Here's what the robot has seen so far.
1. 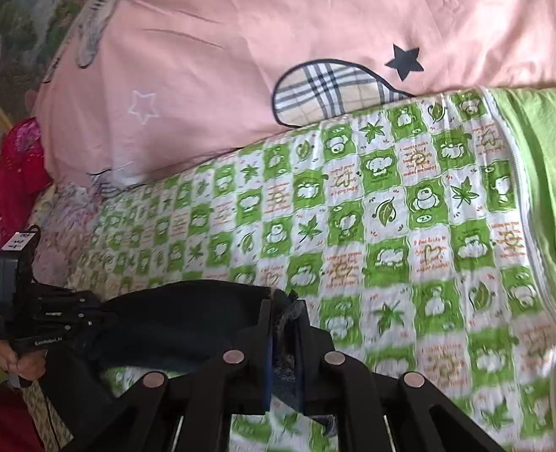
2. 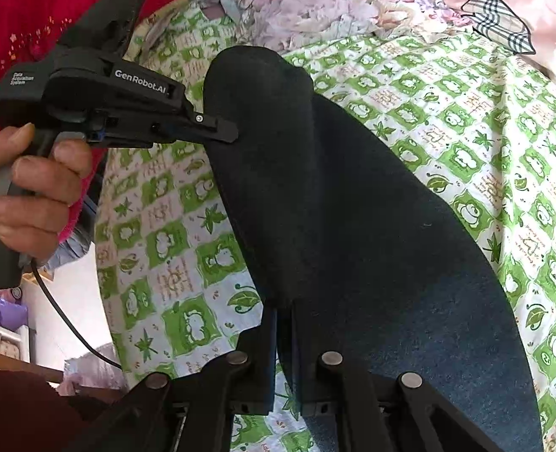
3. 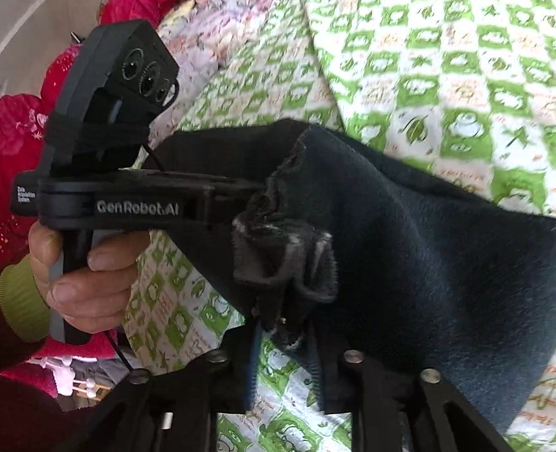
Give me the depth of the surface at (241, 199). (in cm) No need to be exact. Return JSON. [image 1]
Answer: {"value_cm": 33}
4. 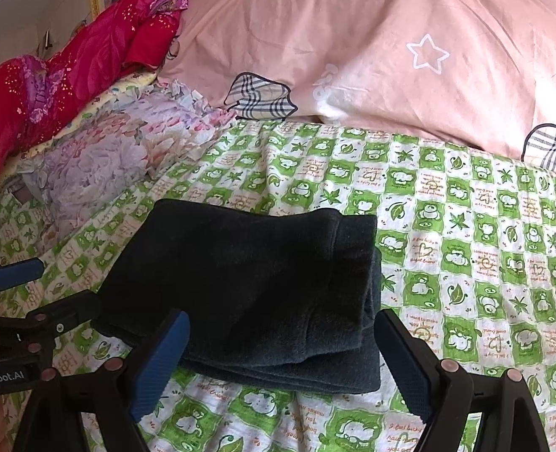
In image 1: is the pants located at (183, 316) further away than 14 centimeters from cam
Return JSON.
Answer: {"value": true}
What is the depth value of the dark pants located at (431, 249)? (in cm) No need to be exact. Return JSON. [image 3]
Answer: {"value_cm": 11}
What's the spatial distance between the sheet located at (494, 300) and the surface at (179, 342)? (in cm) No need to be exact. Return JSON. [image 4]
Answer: {"value_cm": 28}
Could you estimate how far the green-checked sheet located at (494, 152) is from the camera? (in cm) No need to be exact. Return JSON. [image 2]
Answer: {"value_cm": 19}
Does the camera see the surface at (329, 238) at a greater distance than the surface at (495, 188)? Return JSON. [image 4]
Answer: {"value": false}
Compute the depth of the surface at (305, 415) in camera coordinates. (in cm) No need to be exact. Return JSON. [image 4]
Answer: {"value_cm": 15}
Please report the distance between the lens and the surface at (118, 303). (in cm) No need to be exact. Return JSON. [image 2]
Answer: {"value_cm": 21}
